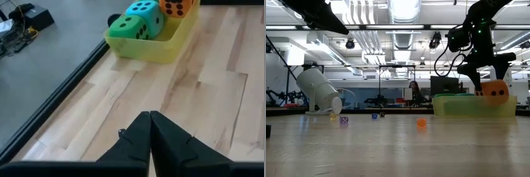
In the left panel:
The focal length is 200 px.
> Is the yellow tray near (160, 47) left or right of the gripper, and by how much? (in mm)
Right by 54 millimetres
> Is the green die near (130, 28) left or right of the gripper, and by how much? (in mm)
Left by 15 millimetres
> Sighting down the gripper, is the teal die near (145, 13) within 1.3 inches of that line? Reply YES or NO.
NO
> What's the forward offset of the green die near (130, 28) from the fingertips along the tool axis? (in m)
0.394 metres
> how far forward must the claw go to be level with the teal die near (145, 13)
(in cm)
44.4 centimetres
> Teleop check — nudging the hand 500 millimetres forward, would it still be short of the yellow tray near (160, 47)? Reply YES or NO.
NO
